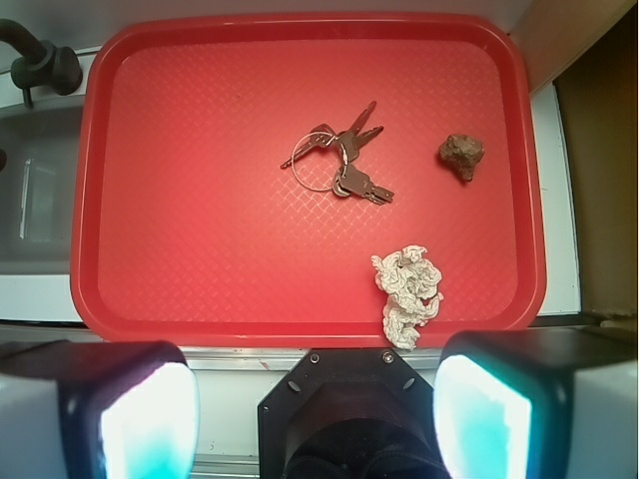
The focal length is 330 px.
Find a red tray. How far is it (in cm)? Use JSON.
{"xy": [301, 333], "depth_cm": 27.0}
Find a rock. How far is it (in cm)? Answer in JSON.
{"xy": [460, 153], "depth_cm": 27.9}
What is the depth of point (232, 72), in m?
0.309
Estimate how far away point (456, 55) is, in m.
0.305
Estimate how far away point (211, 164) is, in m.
0.300
